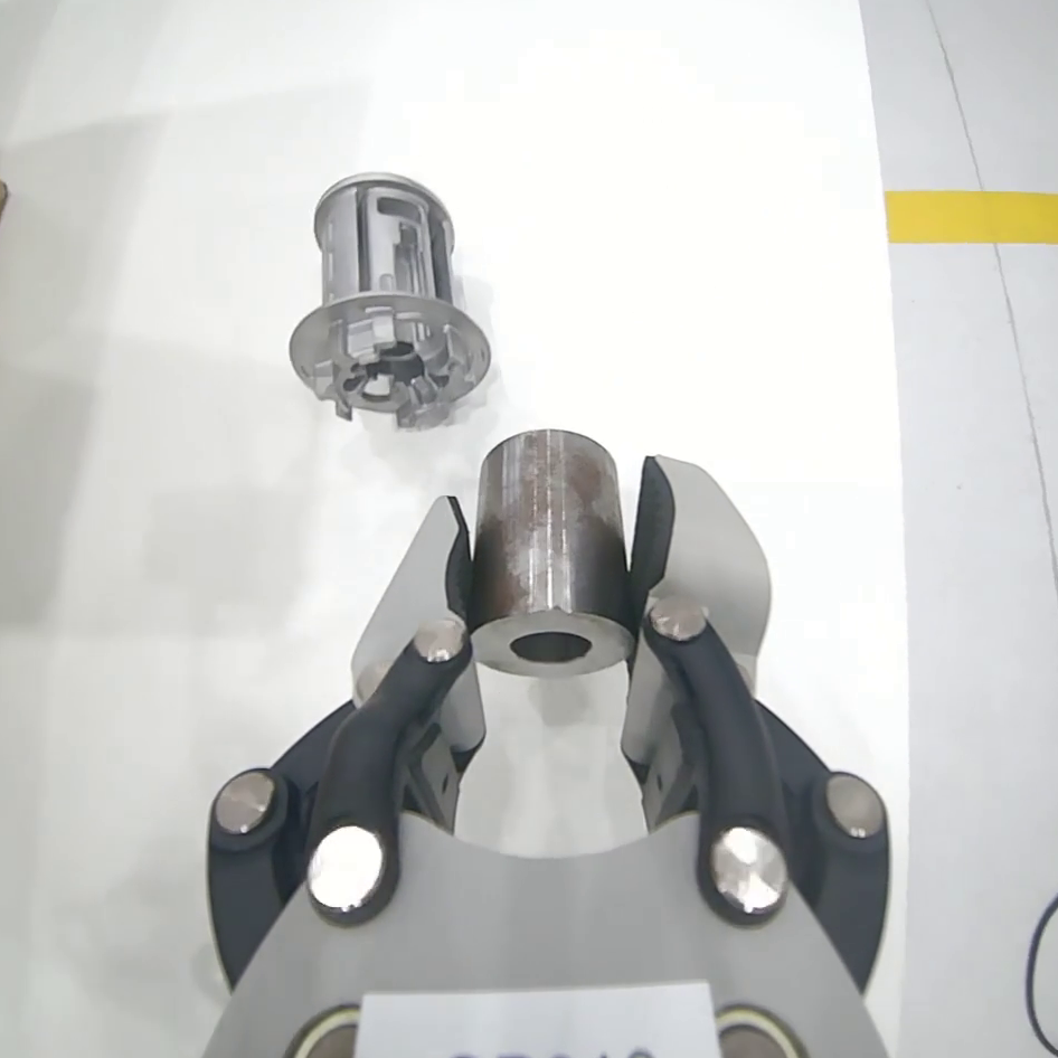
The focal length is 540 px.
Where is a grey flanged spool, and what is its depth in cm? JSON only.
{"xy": [388, 340], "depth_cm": 14.2}
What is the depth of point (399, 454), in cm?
19.2
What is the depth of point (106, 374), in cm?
21.1
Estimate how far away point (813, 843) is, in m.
0.066
